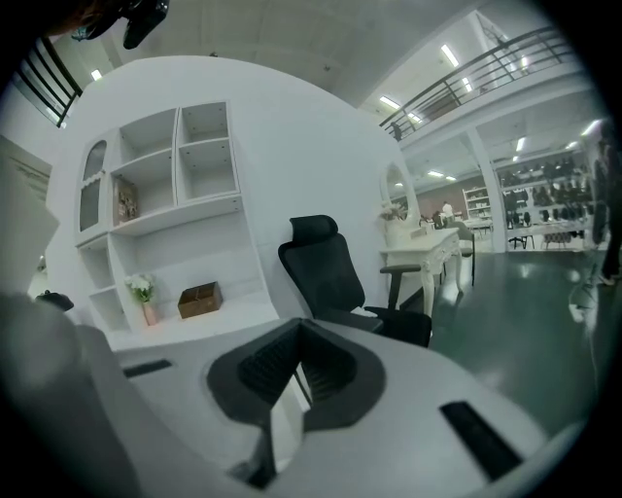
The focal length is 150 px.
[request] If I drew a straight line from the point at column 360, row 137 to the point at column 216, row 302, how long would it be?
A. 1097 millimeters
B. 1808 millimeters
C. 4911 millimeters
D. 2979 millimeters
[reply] B
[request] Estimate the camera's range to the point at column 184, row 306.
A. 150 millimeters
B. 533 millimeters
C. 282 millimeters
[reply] B
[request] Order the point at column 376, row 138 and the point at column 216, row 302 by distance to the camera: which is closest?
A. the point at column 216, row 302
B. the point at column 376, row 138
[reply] A
